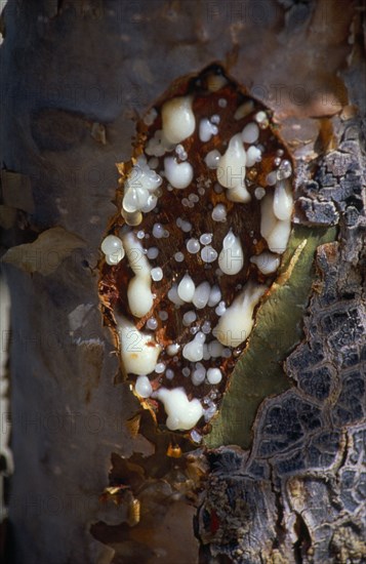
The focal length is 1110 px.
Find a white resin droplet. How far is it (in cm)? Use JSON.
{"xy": [140, 277], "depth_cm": 25.2}
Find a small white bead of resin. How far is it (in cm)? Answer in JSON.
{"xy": [233, 164], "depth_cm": 23.9}
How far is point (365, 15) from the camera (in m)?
0.230
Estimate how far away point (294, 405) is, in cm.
25.9
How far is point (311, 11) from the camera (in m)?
0.229
